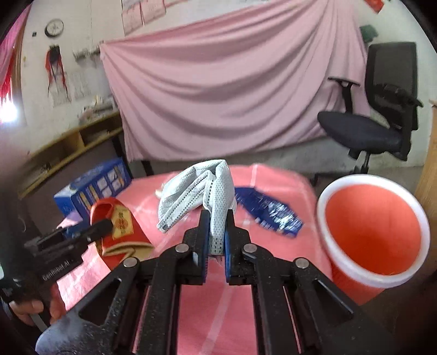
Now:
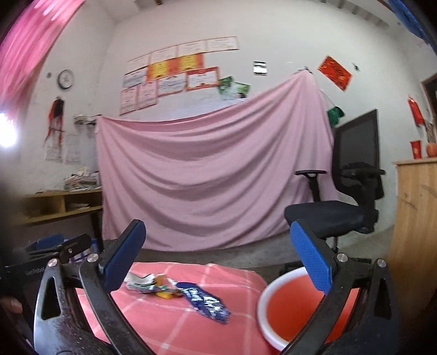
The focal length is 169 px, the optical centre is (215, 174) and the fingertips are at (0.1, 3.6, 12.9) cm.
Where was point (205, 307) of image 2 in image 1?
[271, 218]
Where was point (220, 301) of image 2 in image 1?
[288, 208]
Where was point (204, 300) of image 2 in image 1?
[269, 209]
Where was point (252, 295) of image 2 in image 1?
[310, 201]
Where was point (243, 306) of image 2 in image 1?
[306, 214]
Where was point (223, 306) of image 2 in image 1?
[294, 214]
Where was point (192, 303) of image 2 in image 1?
[253, 214]
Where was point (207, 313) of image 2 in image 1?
[274, 226]
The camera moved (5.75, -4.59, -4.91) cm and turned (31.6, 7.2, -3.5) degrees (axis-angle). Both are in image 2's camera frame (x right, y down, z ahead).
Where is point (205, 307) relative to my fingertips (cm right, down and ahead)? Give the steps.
In image 1: (271, 218)
Lens distortion: too large to triangulate
Estimated depth ≈ 19.2 cm
Right of the camera ≈ -1.5 cm
Down from the camera ≈ 20.0 cm
Offset = (right, down, depth) − fingertips = (-1.5, 20.0, 19.2) − (0.1, 3.6, 12.9) = (-1.6, 16.4, 6.3) cm
Between the fingers? no
